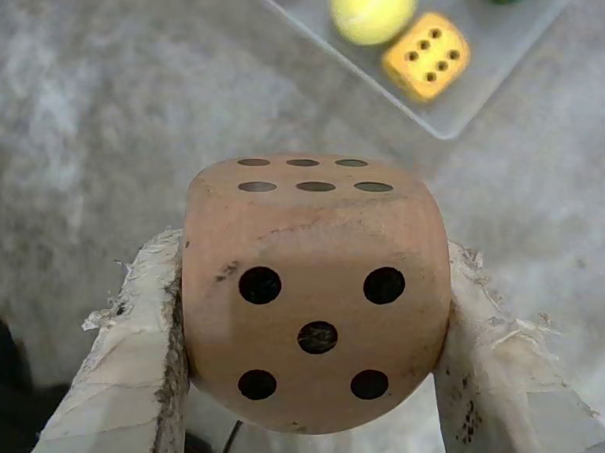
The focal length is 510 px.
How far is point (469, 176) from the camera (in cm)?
47.2
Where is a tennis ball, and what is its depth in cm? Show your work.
Pixel: (375, 20)
Opposite edges: (332, 18), (410, 18)
Size in pixels = 410 - 332 = 78 px
Real size ≈ 5.9 cm
Distance = focal length * real size / size in pixels = 510 * 5.9 / 78 = 38.6 cm
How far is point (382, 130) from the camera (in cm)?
46.3
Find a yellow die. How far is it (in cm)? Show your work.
Pixel: (424, 61)
Opposite edges: (404, 34), (452, 81)
Size in pixels = sqrt((452 - 404)^2 + (81 - 34)^2) = 67 px
Real size ≈ 5.2 cm
Distance = focal length * real size / size in pixels = 510 * 5.2 / 67 = 39.6 cm
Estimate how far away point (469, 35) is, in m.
0.423
